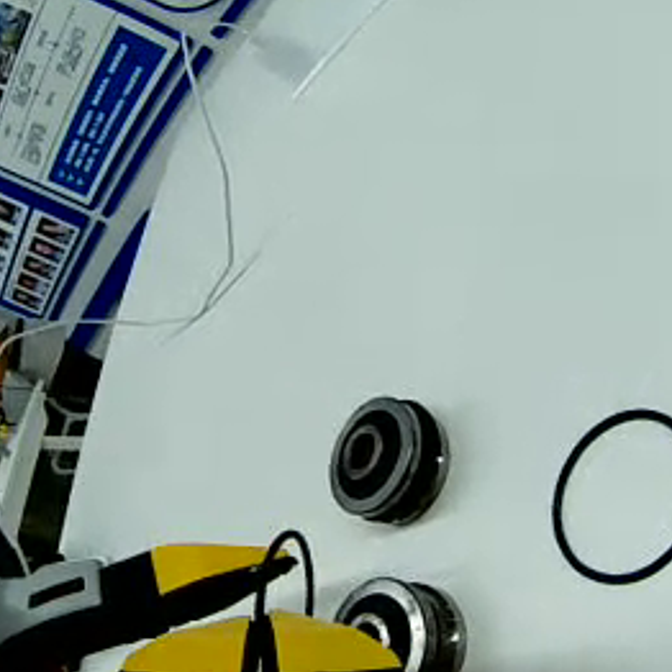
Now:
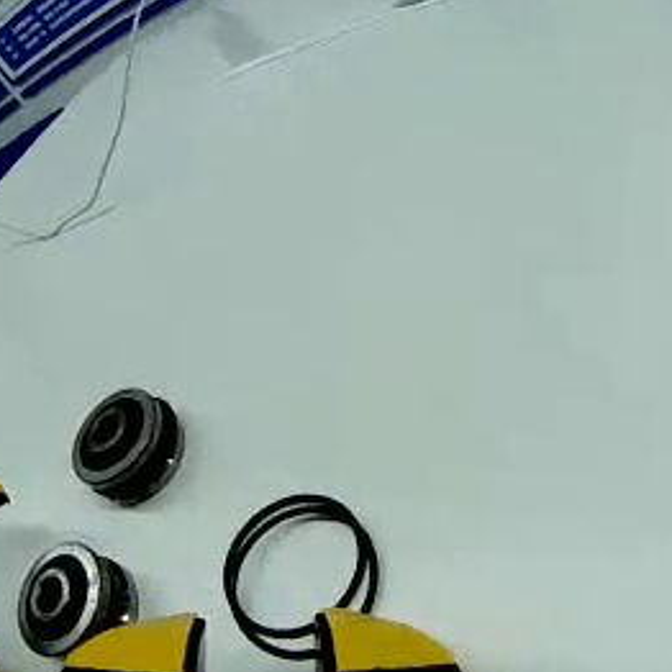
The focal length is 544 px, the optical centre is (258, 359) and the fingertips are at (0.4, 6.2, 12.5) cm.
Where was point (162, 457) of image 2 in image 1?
[432, 458]
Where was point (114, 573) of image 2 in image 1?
[428, 594]
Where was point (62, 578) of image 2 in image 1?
[375, 620]
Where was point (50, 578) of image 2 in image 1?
[361, 625]
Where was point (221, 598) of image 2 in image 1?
[567, 570]
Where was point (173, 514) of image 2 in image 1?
[467, 509]
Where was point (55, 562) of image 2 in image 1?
[360, 608]
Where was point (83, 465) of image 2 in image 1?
[350, 497]
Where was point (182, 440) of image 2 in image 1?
[444, 433]
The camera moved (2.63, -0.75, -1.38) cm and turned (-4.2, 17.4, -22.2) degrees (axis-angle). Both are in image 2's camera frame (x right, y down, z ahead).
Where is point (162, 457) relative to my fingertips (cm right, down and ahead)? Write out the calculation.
In image 1: (432, 458)
Lens distortion: too large to triangulate
Depth ≈ 19.0 cm
Right of the camera = (x - centre x) × depth / focal length = (162 - 258) × 19.0 / 544 = -3.4 cm
Down from the camera = (y - centre y) × depth / focal length = (457 - 359) × 19.0 / 544 = 3.4 cm
From the fingertips = (right, down, depth) - fingertips = (-3.4, 3.4, 19.0) - (0.4, 6.2, 12.5) = (-3.8, -2.8, 6.5) cm
Between the fingers? no
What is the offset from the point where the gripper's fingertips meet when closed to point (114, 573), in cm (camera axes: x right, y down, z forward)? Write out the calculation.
In image 1: (428, 594)
Lens distortion: too large to triangulate
Depth ≈ 16.6 cm
Right of the camera ≈ -4.8 cm
Down from the camera ≈ 7.1 cm
From the fingertips = (right, down, depth) - fingertips = (-4.8, 7.1, 16.6) - (0.4, 6.2, 12.5) = (-5.2, 0.9, 4.1) cm
Between the fingers? no
